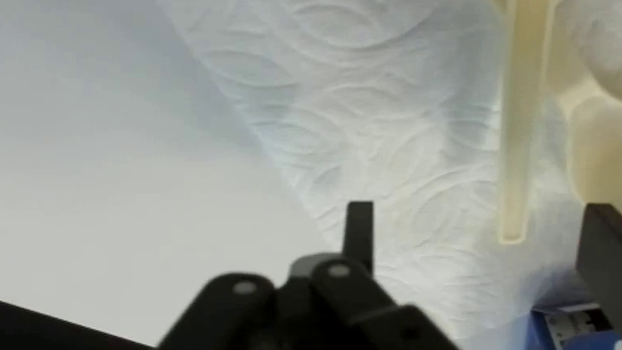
Using depth, how far is the spot at pixel 438,135 from the napkin located at 349,71?
(1) 0.064 m (2) 0.011 m (3) 0.020 m (4) 0.036 m
=> (4) 0.036 m
How long would a straight line from the spot at pixel 440,343 to the spot at pixel 63,129 be?
(1) 0.076 m (2) 0.126 m (3) 0.210 m
=> (2) 0.126 m
Which one is more in the foreground, the spot at pixel 440,343 or the spot at pixel 463,49?
(1) the spot at pixel 463,49 (2) the spot at pixel 440,343
=> (2) the spot at pixel 440,343
What depth would a depth sensor at the camera report for the napkin located at 349,71?
(1) 0.159 m (2) 0.074 m
=> (1) 0.159 m
Tell me if the spot at pixel 38,121 is nearer to the camera than 0.1 m.
(1) Yes (2) No
=> (2) No
Which has the lower depth value, the spot at pixel 95,153 or the spot at pixel 14,16?
(1) the spot at pixel 14,16 (2) the spot at pixel 95,153
=> (1) the spot at pixel 14,16
What's the range from the camera to the spot at pixel 63,129?
(1) 0.354 m (2) 0.172 m (3) 0.084 m
=> (2) 0.172 m
From the viewpoint of this shot, is the spot at pixel 438,135 under 0.09 m away?
(1) Yes (2) No
=> (2) No
